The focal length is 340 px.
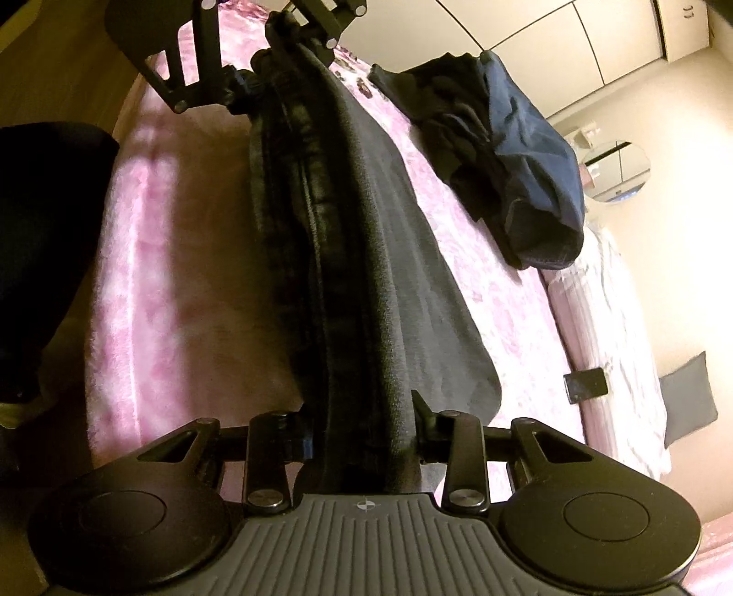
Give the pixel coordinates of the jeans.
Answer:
[297, 229]

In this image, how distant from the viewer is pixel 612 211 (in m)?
1.74

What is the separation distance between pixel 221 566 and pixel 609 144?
262.9cm

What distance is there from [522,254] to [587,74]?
1.83 m

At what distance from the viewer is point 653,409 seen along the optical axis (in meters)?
1.01

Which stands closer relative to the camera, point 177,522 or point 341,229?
point 177,522

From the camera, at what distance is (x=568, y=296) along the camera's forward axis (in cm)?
80.0

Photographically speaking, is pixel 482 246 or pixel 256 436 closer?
pixel 256 436

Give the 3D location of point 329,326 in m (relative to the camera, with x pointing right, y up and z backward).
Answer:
(-0.013, -0.003, -0.105)

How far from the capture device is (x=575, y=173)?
0.51 meters

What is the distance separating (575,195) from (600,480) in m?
0.60

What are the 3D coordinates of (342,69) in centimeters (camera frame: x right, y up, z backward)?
(-4.8, 41.4, -45.7)

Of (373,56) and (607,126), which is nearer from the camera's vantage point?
(373,56)

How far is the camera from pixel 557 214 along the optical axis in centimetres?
51.2

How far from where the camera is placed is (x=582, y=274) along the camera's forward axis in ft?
2.60

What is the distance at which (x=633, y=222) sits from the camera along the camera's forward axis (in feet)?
5.36

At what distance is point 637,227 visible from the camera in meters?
1.61

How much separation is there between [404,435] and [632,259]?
224.9 centimetres
